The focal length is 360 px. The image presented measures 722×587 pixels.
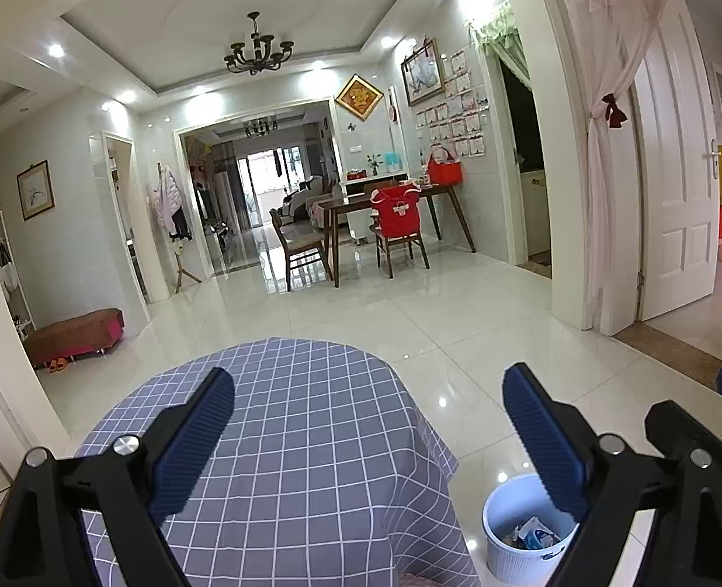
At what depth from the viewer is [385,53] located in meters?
3.985

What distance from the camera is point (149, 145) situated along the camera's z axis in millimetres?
3935

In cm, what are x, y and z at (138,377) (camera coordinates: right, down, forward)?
(-159.7, 62.6, 218.7)

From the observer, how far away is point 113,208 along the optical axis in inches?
115.00

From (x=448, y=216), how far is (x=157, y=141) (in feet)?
12.776

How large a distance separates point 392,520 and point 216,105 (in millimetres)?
5044

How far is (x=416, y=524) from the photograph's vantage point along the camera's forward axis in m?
0.394

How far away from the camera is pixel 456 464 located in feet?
2.550

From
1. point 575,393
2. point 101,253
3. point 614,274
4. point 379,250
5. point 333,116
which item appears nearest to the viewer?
point 575,393

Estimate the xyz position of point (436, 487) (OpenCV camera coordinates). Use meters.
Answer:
(0.096, 0.254, 0.412)

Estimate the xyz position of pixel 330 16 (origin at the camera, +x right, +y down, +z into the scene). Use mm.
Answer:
(-323, -2814, 2869)

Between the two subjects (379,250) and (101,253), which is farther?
(379,250)

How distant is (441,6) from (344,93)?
2.112 meters

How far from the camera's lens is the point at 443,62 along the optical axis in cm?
290.9

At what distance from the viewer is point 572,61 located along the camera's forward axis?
123.7cm

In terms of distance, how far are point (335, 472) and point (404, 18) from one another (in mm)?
3958

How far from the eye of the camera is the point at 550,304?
6.952ft

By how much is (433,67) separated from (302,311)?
9.008 feet

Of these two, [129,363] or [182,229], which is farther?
[182,229]

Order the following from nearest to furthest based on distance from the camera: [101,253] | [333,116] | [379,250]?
[101,253] → [379,250] → [333,116]

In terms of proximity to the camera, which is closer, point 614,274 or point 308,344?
point 308,344

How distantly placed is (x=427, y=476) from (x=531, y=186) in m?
2.983

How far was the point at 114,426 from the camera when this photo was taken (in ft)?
1.645
